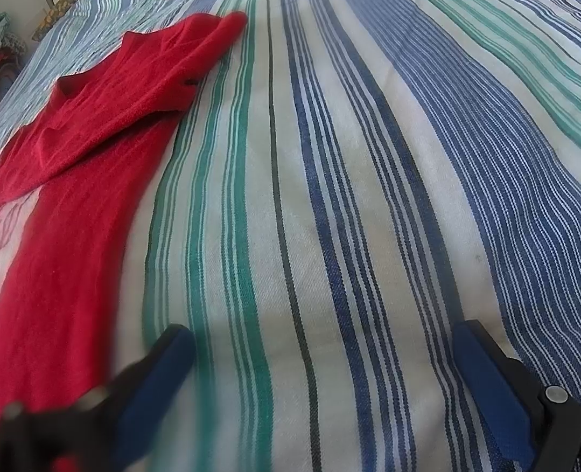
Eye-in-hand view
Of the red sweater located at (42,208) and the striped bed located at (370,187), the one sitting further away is the red sweater.
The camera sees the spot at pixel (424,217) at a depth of 11.1 centimeters.
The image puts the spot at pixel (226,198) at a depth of 13.7 centimeters.
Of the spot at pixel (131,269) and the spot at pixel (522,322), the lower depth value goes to the spot at pixel (522,322).
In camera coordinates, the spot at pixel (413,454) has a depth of 7.3 centimeters.
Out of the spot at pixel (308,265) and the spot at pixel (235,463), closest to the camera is the spot at pixel (235,463).
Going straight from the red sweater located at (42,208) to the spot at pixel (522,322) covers 27.0 centimeters.
